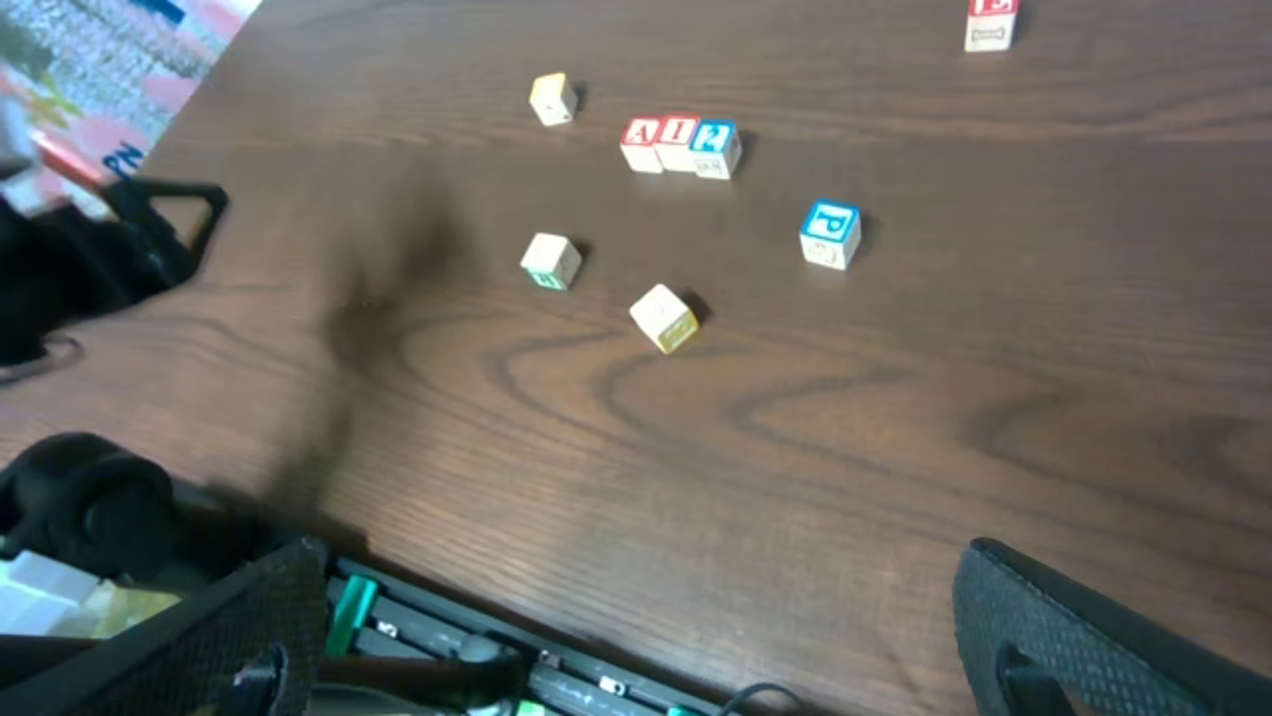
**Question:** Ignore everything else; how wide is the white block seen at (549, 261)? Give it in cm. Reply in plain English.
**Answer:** 4 centimeters or so.

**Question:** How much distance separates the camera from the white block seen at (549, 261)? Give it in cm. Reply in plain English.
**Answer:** Estimated at 49 centimeters.

